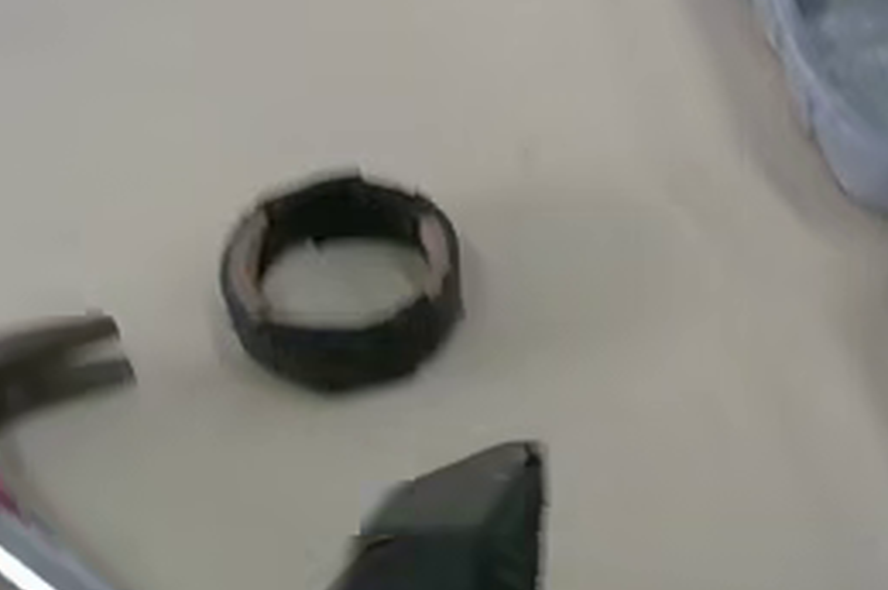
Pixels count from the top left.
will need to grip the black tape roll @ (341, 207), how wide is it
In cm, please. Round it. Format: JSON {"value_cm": 4}
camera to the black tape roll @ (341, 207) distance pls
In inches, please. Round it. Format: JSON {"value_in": 10}
